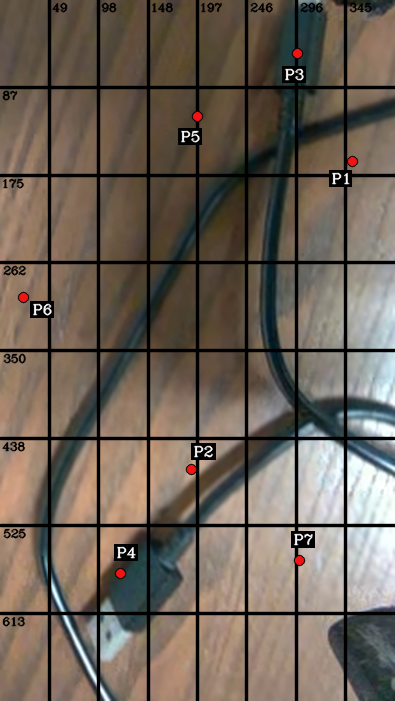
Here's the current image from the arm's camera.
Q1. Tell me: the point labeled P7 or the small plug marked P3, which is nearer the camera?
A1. small plug marked P3

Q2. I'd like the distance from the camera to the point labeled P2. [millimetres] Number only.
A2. 173

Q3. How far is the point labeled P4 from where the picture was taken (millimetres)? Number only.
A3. 176

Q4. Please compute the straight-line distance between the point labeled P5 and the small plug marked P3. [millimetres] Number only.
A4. 30

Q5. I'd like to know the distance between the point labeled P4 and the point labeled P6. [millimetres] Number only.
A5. 84

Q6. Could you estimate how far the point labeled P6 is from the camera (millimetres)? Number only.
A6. 172

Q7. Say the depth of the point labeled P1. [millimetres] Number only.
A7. 159

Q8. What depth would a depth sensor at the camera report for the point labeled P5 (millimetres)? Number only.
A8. 162

